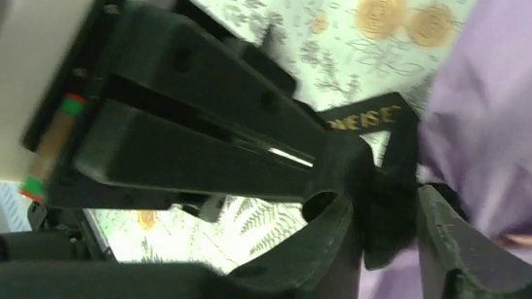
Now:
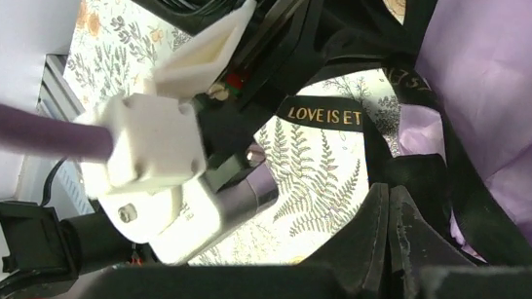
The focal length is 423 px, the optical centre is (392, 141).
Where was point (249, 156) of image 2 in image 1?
moved
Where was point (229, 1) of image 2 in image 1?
moved
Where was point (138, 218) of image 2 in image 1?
moved
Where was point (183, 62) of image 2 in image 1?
moved
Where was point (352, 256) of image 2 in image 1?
on the gripper
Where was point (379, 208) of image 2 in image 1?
on the gripper
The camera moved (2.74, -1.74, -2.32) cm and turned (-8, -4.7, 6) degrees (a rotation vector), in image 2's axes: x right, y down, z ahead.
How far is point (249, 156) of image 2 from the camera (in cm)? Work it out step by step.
Match in image 1: it moved, so can't triangulate
Depth by eye ≈ 12.5 cm
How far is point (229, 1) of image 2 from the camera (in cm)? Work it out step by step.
Match in image 1: it moved, so can't triangulate
Depth by eye ≈ 15.4 cm
